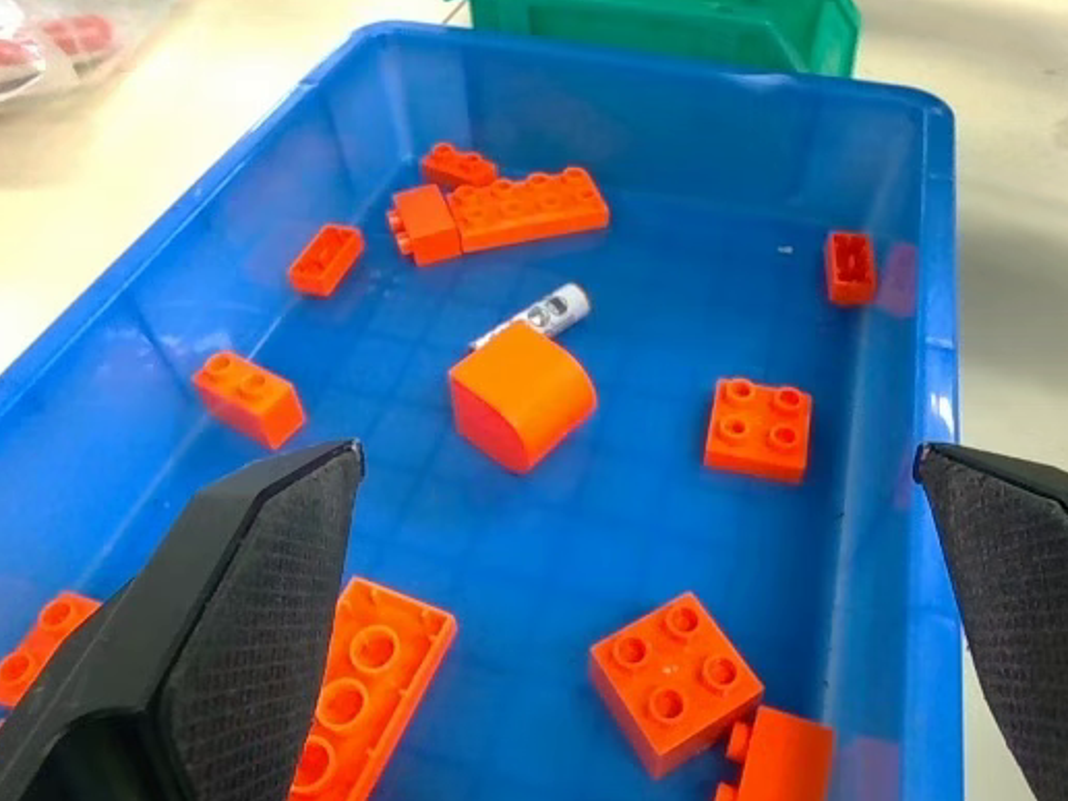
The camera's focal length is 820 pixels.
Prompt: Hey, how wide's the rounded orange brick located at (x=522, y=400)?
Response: 0.040m.

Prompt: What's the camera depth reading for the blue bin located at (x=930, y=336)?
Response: 0.205m.

